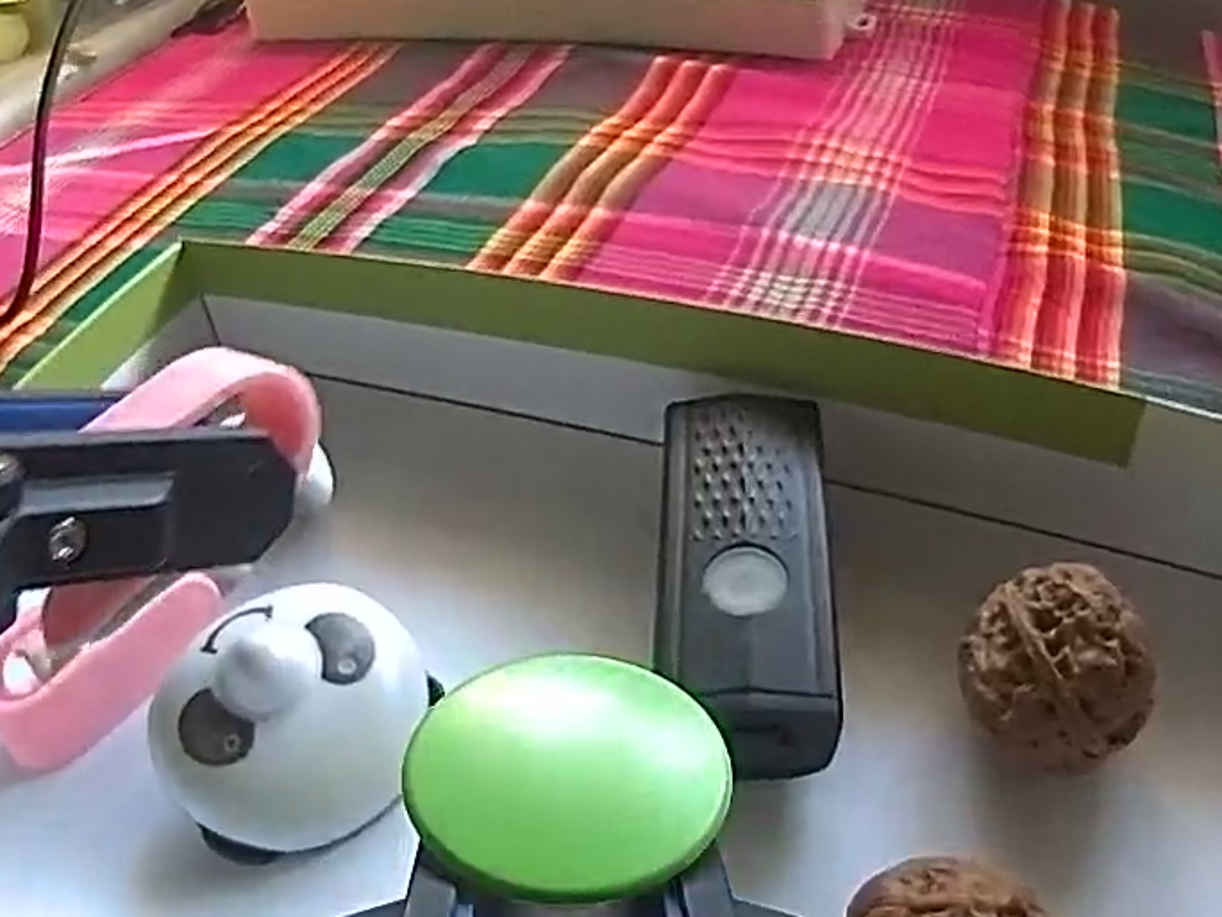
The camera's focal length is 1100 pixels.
Does moving the black remote seen at (x=745, y=565) rightward, as the camera sees it, eat into the gap between it and the panda toy seen at (x=290, y=717)?
[a] yes [b] no
b
If y grows downward from the top of the photo, does the black remote seen at (x=745, y=565) have a smaller y than the green-capped mushroom toy seen at (x=567, y=774)?
[a] no [b] yes
b
Which word wrongly describes where the green-capped mushroom toy seen at (x=567, y=774) is relative to the panda toy seen at (x=290, y=717), right or left?
[a] right [b] left
b
Suppose both were swapped for identical balls at the same spots. Which ball would appear tinier, the green-capped mushroom toy seen at (x=567, y=774) or the black remote seen at (x=745, y=565)?
[a] the black remote [b] the green-capped mushroom toy
a
With y measured upward from the image's bottom edge, which of the green-capped mushroom toy seen at (x=567, y=774) or the black remote seen at (x=745, y=565) comes first when sorting by y descending?
[a] the green-capped mushroom toy [b] the black remote
b
